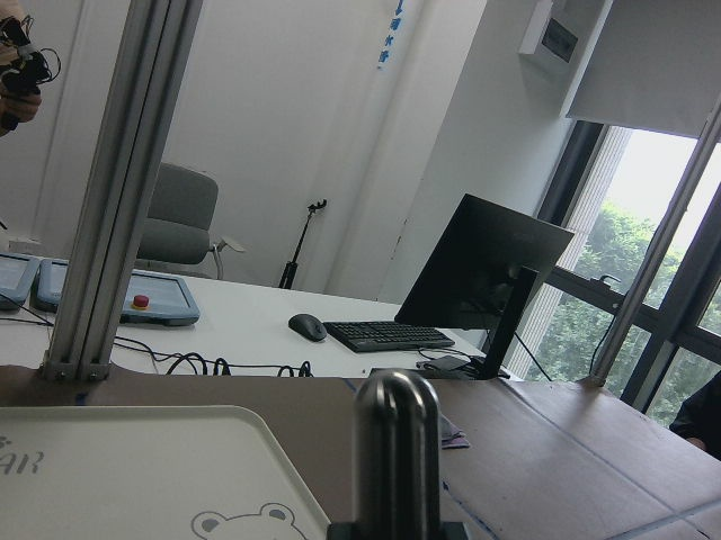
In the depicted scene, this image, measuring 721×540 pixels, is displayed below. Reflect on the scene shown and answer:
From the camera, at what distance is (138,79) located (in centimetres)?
52.5

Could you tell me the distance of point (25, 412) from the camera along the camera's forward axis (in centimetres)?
51.7

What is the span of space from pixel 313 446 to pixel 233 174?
2216 mm

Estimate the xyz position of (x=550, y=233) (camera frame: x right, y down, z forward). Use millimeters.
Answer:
(482, -101, 1336)

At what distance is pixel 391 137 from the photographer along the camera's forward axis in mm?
2603

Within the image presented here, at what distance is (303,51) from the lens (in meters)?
2.621

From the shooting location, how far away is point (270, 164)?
2.749m

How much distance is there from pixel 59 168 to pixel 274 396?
2023mm

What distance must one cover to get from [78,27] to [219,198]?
0.932 meters

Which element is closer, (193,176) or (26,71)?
(26,71)

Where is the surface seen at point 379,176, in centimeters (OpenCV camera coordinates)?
(9.1, -49.0, 264.4)

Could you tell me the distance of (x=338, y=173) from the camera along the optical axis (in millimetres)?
2861

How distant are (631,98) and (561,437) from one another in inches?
86.29

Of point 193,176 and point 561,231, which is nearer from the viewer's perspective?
point 561,231

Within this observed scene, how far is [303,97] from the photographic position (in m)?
2.708

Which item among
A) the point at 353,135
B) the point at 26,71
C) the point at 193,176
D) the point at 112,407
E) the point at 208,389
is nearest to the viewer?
the point at 112,407

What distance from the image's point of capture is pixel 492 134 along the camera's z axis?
2.589 m

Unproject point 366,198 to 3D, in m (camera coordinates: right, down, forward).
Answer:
(0.029, -0.383, 2.689)

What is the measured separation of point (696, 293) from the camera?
8.005 ft

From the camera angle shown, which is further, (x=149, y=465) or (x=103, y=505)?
(x=149, y=465)

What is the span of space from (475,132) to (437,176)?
0.288m

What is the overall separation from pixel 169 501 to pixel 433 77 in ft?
7.622

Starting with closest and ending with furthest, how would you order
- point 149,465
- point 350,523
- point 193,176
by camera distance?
point 350,523 → point 149,465 → point 193,176
